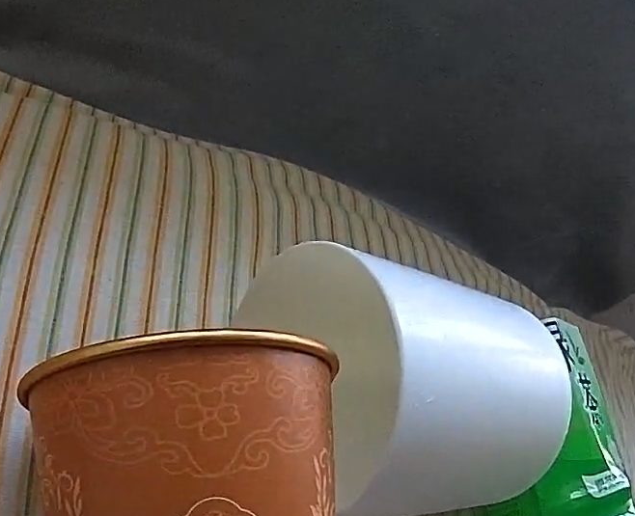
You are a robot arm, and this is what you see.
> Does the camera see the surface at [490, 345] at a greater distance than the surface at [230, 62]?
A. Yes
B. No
B. No
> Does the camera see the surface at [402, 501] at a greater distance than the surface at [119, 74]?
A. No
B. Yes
A. No
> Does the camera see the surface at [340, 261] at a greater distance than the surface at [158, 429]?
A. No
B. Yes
B. Yes
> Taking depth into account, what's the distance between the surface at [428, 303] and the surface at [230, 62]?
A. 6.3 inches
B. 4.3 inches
A. 6.3 inches
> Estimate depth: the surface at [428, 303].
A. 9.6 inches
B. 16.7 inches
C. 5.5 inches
C. 5.5 inches
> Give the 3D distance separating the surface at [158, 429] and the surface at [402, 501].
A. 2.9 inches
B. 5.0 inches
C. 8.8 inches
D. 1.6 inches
A. 2.9 inches
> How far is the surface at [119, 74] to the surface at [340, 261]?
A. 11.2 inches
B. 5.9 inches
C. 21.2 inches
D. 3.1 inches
B. 5.9 inches
